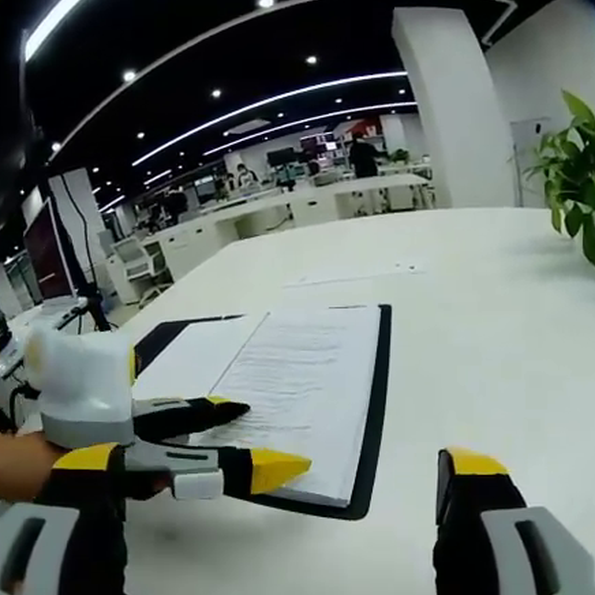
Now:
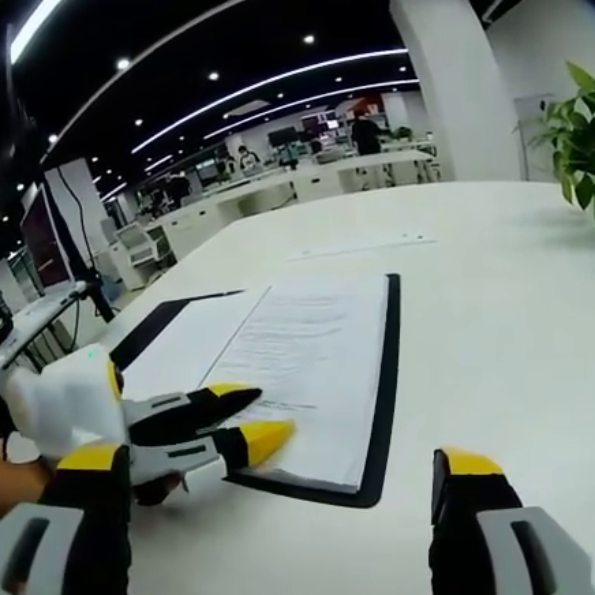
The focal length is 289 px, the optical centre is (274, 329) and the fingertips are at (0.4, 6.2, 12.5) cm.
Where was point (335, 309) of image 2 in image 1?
[330, 338]
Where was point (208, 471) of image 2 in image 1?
[205, 479]
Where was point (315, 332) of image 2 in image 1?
[311, 359]
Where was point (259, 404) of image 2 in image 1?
[258, 428]
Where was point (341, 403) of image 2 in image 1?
[334, 425]
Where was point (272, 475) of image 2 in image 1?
[269, 491]
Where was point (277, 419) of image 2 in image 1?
[274, 441]
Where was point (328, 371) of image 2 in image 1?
[322, 399]
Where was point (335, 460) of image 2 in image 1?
[328, 477]
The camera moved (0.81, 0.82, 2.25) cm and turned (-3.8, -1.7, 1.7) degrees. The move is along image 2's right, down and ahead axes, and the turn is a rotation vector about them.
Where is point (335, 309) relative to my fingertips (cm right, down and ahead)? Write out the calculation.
Same point in image 1: (330, 338)
Lens distortion: small
Corrected for the turn = (330, 338) rotated by (3.8, 1.7, -1.7) degrees = (339, 317)
Disparity in y = 317 − 309 = 8 px, too small to triangulate
Estimated depth ≈ 34.1 cm
Right of the camera = (x − centre x) × depth / focal length = (335 − 274) × 34.1 / 289 = 7.2 cm
Down from the camera = (y − centre y) × depth / focal length = (309 − 329) × 34.1 / 289 = -2.4 cm
Offset = (right, down, depth) − fingertips = (7.2, -2.4, 34.1) − (0.4, 6.2, 12.5) = (6.8, -8.6, 21.6) cm
Between the fingers? no
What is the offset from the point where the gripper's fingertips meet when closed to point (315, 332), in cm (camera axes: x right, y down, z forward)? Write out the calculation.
Same point in image 1: (311, 359)
Lens distortion: small
Corrected for the turn = (311, 359) rotated by (3.8, 1.7, -1.7) degrees = (320, 339)
Disparity in y = 339 − 332 = 7 px, too small to triangulate
Estimated depth ≈ 31.6 cm
Right of the camera = (x − centre x) × depth / focal length = (315 − 274) × 31.6 / 289 = 4.5 cm
Down from the camera = (y − centre y) × depth / focal length = (332 − 329) × 31.6 / 289 = 0.3 cm
Offset = (right, down, depth) − fingertips = (4.5, 0.3, 31.6) − (0.4, 6.2, 12.5) = (4.1, -5.9, 19.1) cm
Between the fingers? no
